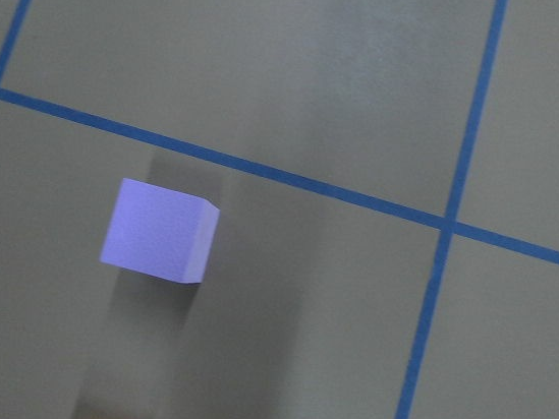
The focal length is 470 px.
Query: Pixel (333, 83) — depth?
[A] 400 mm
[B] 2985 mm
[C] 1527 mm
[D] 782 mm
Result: [A]
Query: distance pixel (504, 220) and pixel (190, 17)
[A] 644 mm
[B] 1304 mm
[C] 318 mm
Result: [C]
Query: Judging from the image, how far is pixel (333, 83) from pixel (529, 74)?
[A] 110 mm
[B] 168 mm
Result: [B]
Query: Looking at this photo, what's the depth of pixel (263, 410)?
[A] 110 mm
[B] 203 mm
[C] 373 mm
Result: [C]
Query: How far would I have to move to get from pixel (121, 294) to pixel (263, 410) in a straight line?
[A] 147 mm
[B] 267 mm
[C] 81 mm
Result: [A]
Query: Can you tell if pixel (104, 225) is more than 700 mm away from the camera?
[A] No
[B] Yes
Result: [A]
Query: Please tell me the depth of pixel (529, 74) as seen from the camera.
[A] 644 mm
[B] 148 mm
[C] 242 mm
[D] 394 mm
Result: [D]
